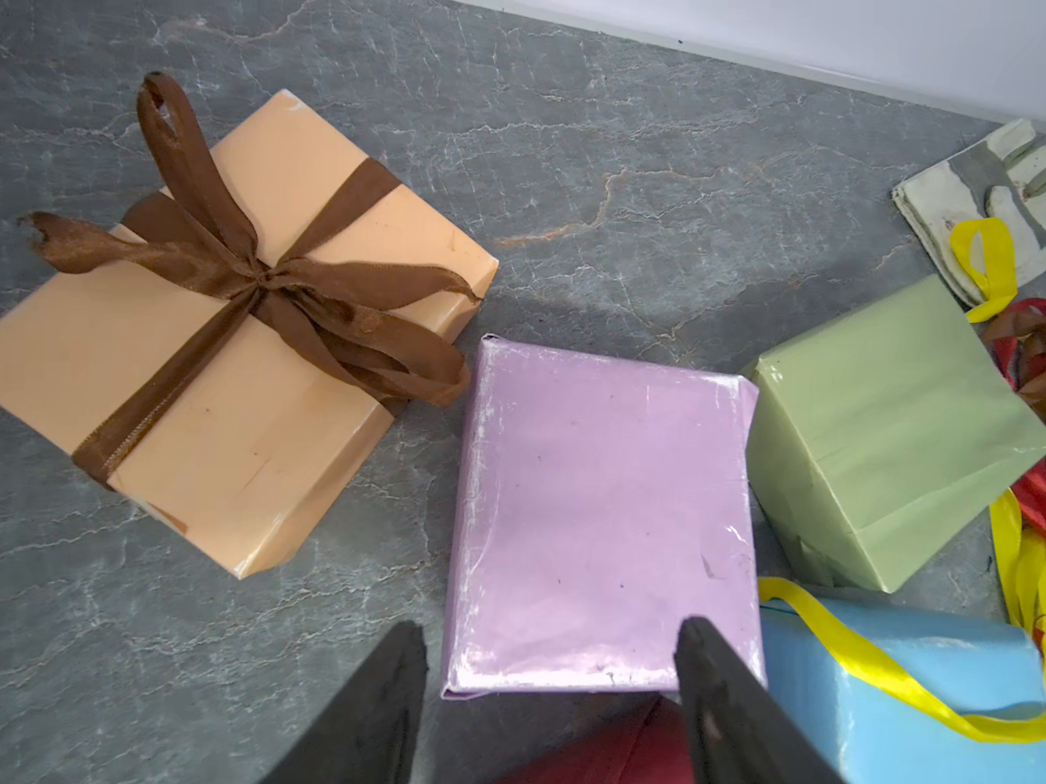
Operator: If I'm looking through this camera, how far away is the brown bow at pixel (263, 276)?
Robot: It's about 18.6 centimetres away.
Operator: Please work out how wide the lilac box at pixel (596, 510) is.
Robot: Looks like 12.9 centimetres.
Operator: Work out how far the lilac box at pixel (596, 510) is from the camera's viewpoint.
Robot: Its depth is about 18.8 centimetres.
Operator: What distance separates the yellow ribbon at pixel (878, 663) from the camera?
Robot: It's 19.6 centimetres away.
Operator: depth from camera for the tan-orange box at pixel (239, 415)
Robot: 18.0 centimetres or so.
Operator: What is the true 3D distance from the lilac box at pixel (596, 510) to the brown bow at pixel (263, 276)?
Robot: I get 16.6 centimetres.
